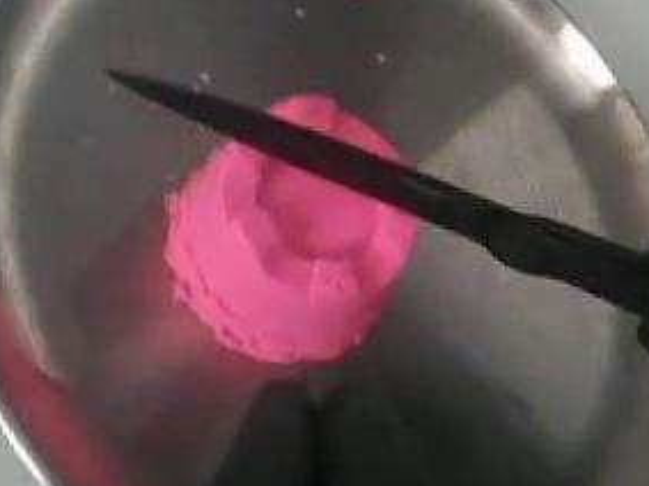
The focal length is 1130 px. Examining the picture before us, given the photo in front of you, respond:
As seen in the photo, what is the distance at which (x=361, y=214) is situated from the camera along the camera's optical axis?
1.104ft

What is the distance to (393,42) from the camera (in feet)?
1.345

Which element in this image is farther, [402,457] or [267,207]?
[267,207]

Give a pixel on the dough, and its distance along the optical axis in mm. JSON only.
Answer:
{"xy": [264, 267], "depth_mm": 309}

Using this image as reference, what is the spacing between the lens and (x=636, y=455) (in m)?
0.372

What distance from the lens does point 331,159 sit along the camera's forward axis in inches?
11.74

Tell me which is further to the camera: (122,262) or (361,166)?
(122,262)

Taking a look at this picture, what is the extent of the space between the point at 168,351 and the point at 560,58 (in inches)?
7.66

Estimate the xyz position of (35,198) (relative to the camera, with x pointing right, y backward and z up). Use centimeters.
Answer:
(-8.5, -33.1, 1.3)

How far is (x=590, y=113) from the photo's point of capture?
0.423 meters

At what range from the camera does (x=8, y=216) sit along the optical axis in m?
0.324

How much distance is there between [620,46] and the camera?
46.0cm

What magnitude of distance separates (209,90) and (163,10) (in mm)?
32

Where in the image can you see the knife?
[377,184]

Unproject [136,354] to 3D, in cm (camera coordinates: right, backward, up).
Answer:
(-5.4, -32.6, -3.2)

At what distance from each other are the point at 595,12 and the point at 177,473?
0.865 feet

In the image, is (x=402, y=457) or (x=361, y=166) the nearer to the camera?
(x=402, y=457)

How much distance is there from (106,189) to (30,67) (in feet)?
0.146

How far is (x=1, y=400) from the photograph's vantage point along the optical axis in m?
0.294
